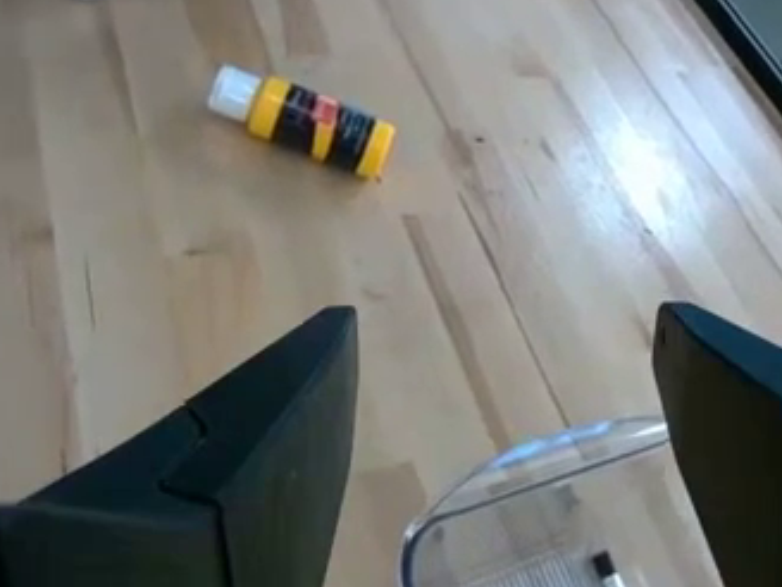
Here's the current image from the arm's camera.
Q: I'd like the real length of the yellow bottle, please. (in mm) Number only.
A: 100
Q: What width must the gripper clear to close on the yellow bottle in mm? Number only.
A: 32
